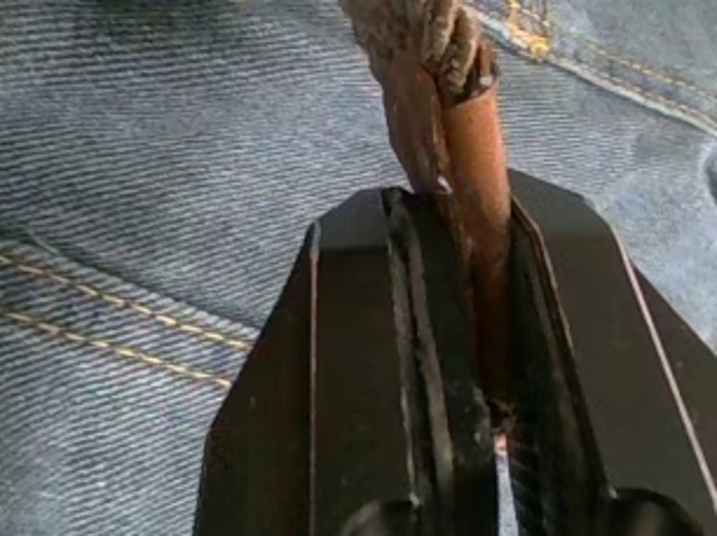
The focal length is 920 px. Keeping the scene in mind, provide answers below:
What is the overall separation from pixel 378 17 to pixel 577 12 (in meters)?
0.14

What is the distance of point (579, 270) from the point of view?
0.07 m

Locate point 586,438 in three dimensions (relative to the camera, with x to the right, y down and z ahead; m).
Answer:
(0.015, 0.011, 0.063)

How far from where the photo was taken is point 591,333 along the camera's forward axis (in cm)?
6.8

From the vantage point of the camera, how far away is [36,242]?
0.12 m

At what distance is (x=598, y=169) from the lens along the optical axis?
0.722 ft

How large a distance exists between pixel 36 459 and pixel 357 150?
0.239 ft

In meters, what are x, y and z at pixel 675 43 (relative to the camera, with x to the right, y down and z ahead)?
(0.087, -0.062, 0.248)

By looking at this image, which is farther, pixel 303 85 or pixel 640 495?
pixel 303 85

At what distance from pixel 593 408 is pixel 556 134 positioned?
15.3cm

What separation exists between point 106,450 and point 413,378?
0.08 metres

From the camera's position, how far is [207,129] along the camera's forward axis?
141mm

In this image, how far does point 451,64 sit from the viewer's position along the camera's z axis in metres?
0.08

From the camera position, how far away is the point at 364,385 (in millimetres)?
66

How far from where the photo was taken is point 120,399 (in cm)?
13.6

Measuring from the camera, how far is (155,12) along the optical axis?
12.9 centimetres

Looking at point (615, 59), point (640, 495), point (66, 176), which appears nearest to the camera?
point (640, 495)

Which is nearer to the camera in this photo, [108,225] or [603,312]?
[603,312]

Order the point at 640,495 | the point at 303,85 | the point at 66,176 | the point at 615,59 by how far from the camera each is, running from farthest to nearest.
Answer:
the point at 615,59
the point at 303,85
the point at 66,176
the point at 640,495

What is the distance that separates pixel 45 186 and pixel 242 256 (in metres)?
0.04

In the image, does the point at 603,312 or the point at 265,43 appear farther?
the point at 265,43

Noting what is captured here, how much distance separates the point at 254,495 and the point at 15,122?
0.246ft

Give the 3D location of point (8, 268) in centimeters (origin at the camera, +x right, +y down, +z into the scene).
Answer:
(-4.5, 0.0, 12.0)
